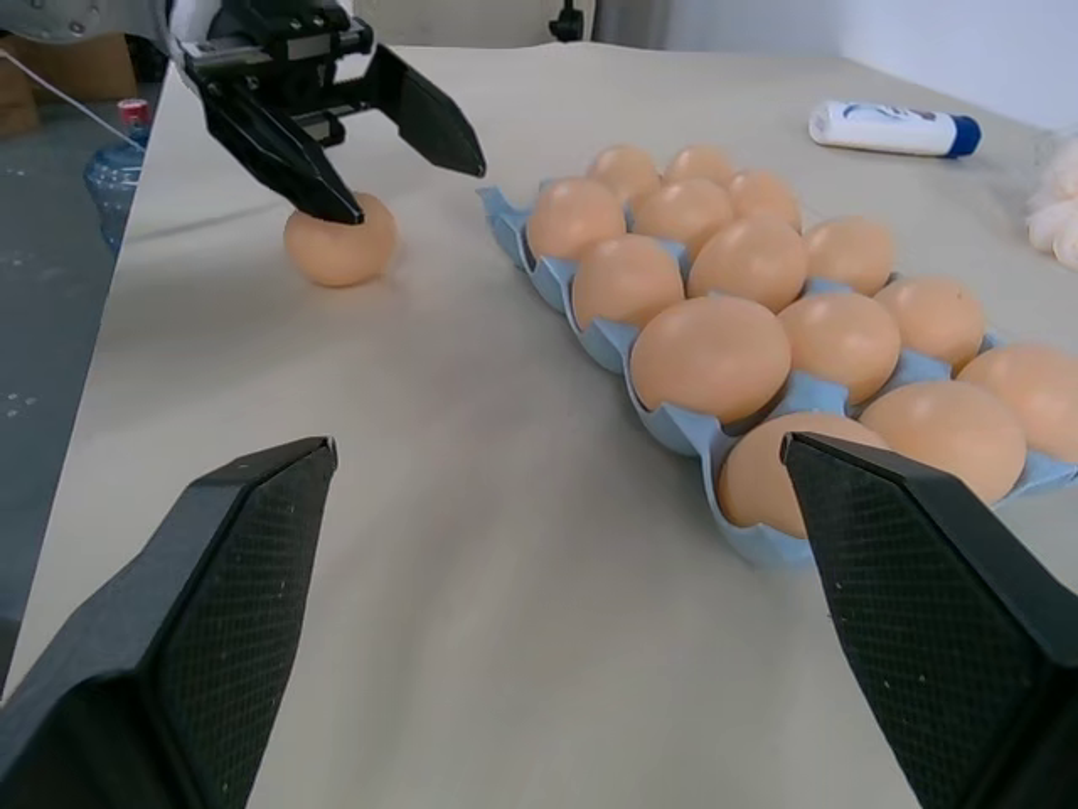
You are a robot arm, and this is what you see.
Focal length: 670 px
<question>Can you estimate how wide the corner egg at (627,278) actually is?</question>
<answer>Something like 1.6 inches.</answer>
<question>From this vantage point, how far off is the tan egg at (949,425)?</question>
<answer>7.8 inches.</answer>
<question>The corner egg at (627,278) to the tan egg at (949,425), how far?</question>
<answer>Just about 4.4 inches.</answer>
